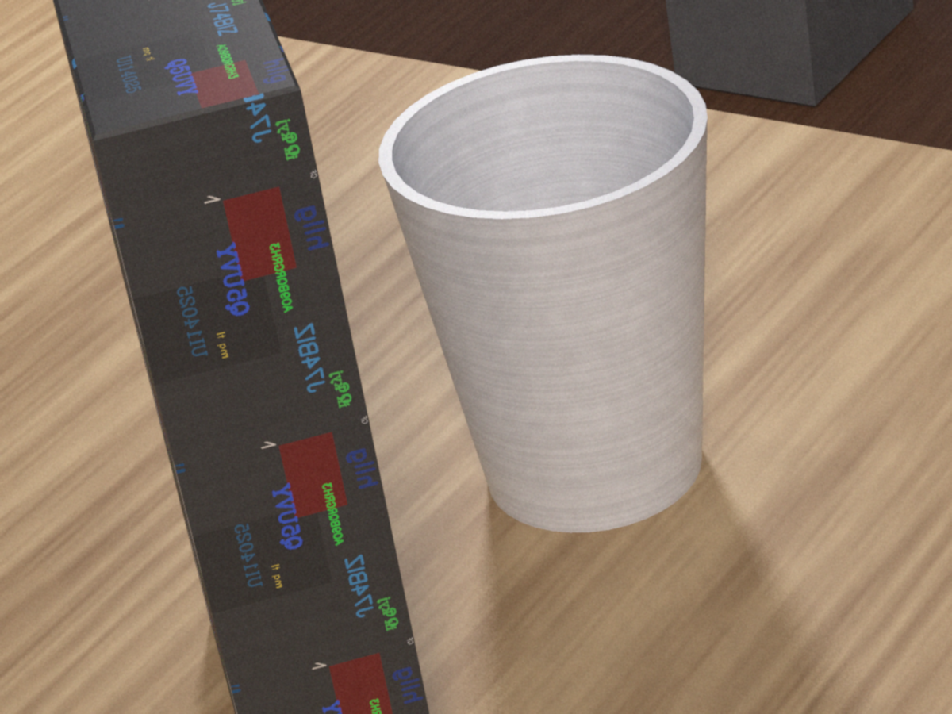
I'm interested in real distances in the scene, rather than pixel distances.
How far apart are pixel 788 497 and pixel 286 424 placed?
17.4 centimetres

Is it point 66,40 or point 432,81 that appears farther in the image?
point 432,81

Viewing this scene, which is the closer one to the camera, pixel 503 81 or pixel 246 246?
pixel 246 246

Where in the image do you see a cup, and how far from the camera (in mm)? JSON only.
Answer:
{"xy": [566, 285], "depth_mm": 642}

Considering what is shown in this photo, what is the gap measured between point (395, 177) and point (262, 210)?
0.124 m

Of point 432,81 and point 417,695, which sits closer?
point 417,695

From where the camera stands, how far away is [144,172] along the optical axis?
0.524 meters

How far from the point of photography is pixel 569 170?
70.3cm

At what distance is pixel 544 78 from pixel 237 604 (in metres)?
0.176

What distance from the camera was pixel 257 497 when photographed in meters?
0.565

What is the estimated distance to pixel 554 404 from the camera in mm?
665

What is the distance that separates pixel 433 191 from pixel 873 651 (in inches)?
5.97

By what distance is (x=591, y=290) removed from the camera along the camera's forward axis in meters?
0.644

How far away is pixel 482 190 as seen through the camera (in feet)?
2.296

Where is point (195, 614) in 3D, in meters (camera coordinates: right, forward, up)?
(-0.067, 0.686, -0.061)

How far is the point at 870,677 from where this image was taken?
0.630 metres

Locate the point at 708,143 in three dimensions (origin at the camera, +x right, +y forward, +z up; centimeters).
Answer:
(6.8, 84.1, 6.2)

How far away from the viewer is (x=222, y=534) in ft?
1.861
